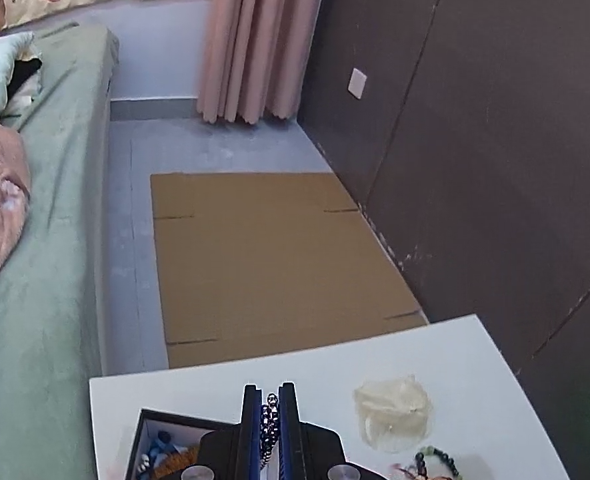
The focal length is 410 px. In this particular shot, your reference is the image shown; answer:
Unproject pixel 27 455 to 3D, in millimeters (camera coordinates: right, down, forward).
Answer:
(-218, 169, 246)

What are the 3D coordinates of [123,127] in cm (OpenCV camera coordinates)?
(-70.6, -49.2, 157.7)

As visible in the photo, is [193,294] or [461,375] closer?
[461,375]

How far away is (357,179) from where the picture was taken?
1.42 meters

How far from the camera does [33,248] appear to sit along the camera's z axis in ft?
1.39

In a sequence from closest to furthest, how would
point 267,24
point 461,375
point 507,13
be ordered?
point 461,375 → point 507,13 → point 267,24

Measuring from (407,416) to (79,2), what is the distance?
1657 millimetres

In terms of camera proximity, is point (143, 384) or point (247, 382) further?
point (247, 382)

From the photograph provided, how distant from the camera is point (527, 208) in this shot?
0.78 metres

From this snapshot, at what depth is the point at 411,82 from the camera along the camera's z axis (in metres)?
1.10

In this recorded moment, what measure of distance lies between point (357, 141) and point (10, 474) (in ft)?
4.49

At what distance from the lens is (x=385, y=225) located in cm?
127.7

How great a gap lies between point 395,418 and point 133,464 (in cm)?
22.3

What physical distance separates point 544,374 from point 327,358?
2.014 ft

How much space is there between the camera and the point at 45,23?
3.949ft

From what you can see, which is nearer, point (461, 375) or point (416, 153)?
point (461, 375)

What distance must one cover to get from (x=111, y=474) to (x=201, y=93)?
5.079 ft

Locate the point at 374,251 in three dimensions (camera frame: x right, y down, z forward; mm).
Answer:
(247, 32, 1263)

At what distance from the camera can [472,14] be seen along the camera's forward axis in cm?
84.5

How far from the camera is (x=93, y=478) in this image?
26.0cm

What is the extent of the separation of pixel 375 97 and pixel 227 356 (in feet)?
3.05

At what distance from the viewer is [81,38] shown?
1.08 metres

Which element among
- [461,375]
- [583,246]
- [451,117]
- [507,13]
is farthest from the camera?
[451,117]
